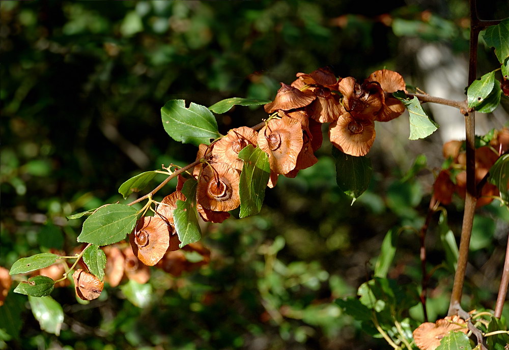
How far should the jaws open to grab the cluster of dried fruit near 280,147? (Unit: meters) Format: JSON
Answer: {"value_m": 0.033}
Determine the physical width of the dried brown fruit near 281,143. (Unit: meters) Format: JSON
Answer: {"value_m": 0.023}
Estimate the camera's range to the thin twig near 166,181. (Unit: meters) Format: JSON
Answer: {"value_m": 0.280}
